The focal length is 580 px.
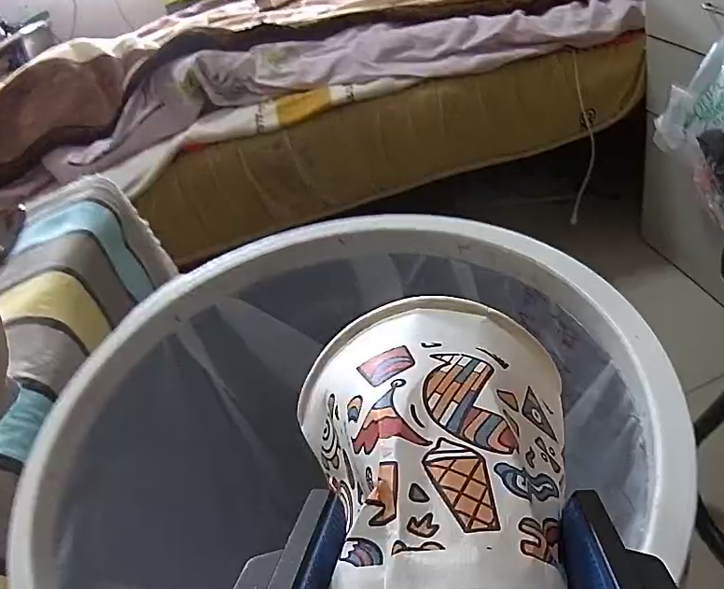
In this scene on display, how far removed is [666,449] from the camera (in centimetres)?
13.6

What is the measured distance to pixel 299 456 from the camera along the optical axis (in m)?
0.29

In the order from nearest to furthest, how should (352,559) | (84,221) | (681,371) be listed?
(352,559) < (84,221) < (681,371)

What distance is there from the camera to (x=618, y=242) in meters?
0.99

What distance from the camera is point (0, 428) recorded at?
0.729 ft

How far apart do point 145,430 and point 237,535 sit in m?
0.07

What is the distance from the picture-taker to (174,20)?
174.8 cm

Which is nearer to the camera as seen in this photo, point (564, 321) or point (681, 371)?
point (564, 321)

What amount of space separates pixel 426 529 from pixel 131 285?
0.37m

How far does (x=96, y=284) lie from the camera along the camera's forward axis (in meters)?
0.35

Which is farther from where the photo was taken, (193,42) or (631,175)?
(631,175)

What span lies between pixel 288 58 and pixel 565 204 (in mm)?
594

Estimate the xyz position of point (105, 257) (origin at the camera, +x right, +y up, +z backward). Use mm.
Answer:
(-182, 30, -381)

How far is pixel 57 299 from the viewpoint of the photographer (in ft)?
1.01

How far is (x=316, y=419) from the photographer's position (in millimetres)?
126

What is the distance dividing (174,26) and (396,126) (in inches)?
46.42

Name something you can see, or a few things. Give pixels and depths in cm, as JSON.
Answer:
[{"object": "white bin", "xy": [349, 250], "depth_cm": 26.4}, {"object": "printed paper cup", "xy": [438, 455], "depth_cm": 9.9}]

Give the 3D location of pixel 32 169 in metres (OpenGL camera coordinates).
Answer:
(-0.551, 0.220, -0.831)
